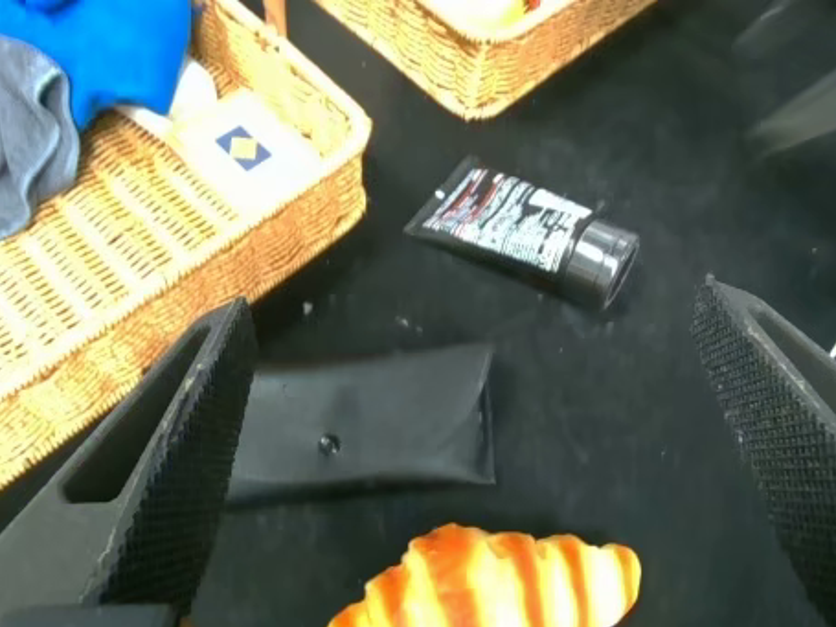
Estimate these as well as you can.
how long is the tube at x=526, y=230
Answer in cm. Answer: About 13.0 cm.
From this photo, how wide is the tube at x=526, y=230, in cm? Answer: roughly 5.4 cm
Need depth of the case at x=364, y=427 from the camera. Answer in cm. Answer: It's 28.2 cm away.
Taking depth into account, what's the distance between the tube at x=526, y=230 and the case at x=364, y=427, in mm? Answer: 146 mm or so.
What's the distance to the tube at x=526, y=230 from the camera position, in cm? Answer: Approximately 34.0 cm.
